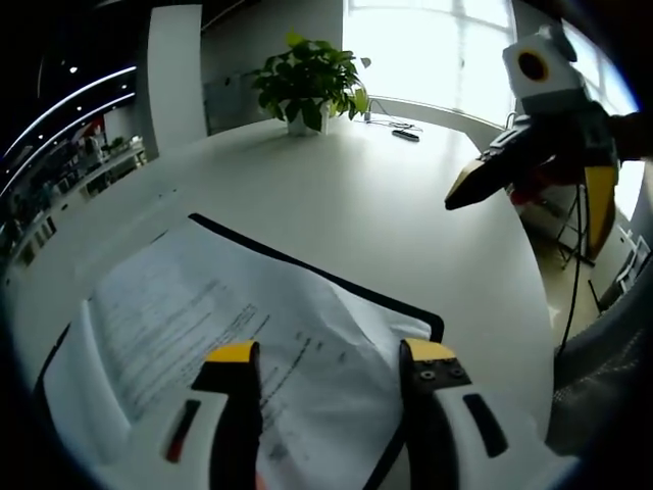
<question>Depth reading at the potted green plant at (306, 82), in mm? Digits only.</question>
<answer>474</answer>
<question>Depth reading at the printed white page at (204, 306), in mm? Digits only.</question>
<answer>138</answer>
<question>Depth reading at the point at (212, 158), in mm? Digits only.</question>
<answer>479</answer>
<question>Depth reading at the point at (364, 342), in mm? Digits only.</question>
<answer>117</answer>
